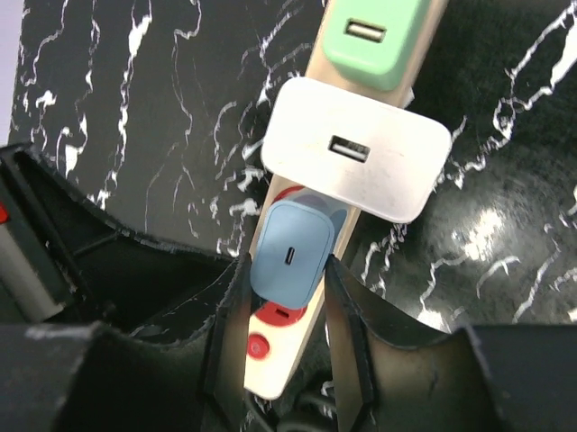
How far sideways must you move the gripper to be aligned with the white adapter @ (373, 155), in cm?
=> Right by 2.6cm
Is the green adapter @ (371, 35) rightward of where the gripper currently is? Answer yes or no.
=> Yes
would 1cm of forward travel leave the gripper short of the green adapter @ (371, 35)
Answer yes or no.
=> Yes
